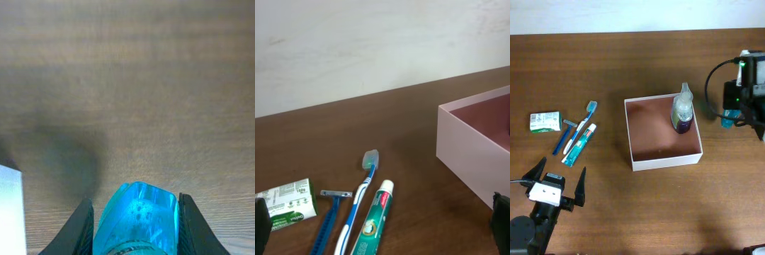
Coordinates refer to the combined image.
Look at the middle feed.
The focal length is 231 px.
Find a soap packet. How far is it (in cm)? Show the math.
Location: (283, 202)
Edge pixels: (276, 187), (288, 225)
Span in the image = sqrt((288 - 276)**2 + (225 - 187)**2) = 40 px
True span ~ 5.4 cm
Distance from the camera = focal length * true span / span in the image = 231 * 5.4 / 40 = 31.2 cm
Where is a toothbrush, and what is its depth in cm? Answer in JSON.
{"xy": [368, 162], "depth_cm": 36.9}
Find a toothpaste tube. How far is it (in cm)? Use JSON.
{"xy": [376, 213], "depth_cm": 27.3}
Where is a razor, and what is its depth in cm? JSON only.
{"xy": [333, 195], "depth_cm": 31.3}
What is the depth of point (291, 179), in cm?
37.0
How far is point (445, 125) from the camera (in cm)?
33.2
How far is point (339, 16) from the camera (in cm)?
52.6
